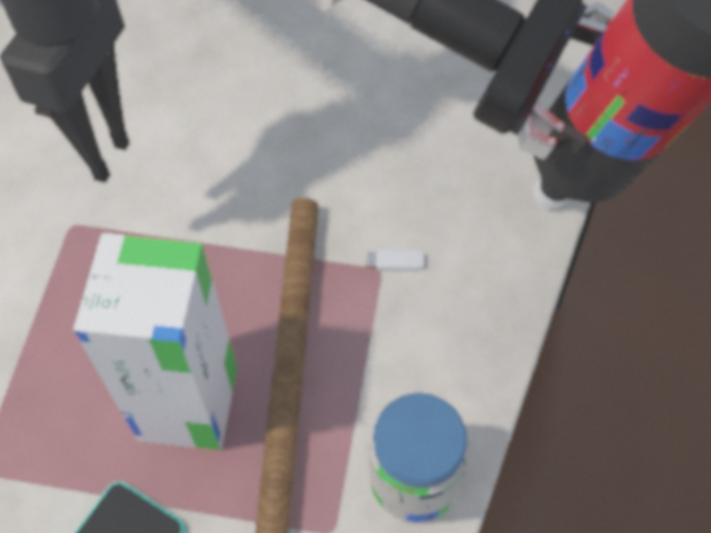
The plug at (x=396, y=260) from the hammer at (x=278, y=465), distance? ~20.5 cm
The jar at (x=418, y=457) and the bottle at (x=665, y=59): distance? ~30.6 cm
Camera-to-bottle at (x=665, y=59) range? ~62.4 cm
